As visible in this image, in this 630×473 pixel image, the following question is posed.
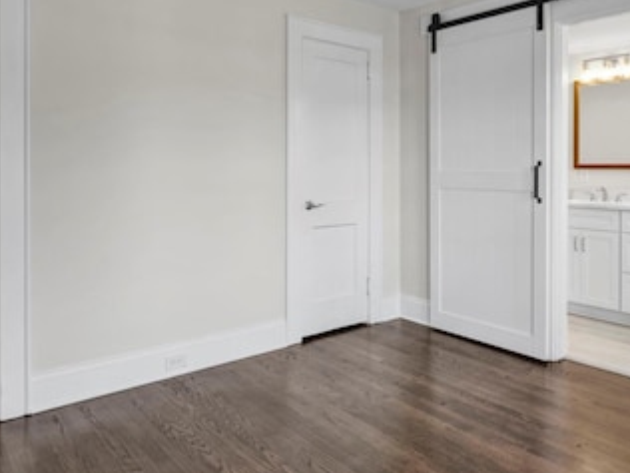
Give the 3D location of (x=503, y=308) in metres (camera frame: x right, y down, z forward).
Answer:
(1.30, 0.48, 3.80)

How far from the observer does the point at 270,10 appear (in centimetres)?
362

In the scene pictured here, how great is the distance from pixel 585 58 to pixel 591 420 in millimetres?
3666

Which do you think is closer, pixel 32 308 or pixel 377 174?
pixel 32 308

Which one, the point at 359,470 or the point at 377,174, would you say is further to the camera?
the point at 377,174

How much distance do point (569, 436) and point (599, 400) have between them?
50 cm

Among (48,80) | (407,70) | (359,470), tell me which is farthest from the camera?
(407,70)

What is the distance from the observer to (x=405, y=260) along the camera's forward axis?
4.62 m

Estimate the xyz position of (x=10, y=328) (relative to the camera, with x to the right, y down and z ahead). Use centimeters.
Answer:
(-149, 43, 292)

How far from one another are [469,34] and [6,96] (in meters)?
2.92

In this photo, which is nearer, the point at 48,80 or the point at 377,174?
the point at 48,80

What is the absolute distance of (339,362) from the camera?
3674 millimetres

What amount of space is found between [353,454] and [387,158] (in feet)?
8.24

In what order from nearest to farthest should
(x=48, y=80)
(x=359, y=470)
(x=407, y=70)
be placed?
(x=359, y=470) → (x=48, y=80) → (x=407, y=70)

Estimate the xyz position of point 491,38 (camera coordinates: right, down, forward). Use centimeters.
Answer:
(124, -138, 362)

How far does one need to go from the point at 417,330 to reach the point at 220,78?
239 cm

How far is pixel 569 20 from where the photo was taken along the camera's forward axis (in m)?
3.20

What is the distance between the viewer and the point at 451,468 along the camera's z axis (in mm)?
2410

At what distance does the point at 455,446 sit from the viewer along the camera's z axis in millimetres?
2585

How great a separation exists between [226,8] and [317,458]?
8.63ft

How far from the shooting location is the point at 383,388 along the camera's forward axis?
3.25 meters

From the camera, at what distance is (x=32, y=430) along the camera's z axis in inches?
112

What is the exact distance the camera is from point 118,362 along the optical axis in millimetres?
3270
